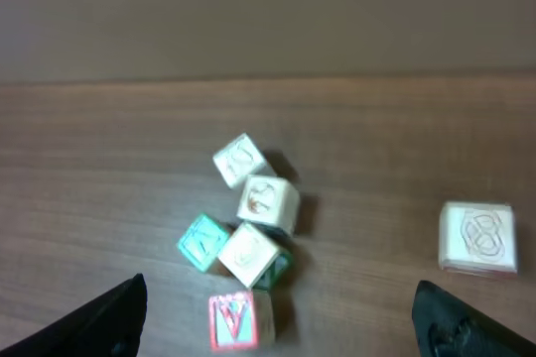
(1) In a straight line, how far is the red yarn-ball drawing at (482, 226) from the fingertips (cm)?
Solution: about 12.5 cm
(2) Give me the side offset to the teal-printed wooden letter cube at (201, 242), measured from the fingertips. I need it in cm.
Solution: left: 5.1 cm
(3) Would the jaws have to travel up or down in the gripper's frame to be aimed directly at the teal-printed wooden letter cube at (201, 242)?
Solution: down
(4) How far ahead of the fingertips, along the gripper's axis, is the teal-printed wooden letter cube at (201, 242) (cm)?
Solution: about 10.0 cm
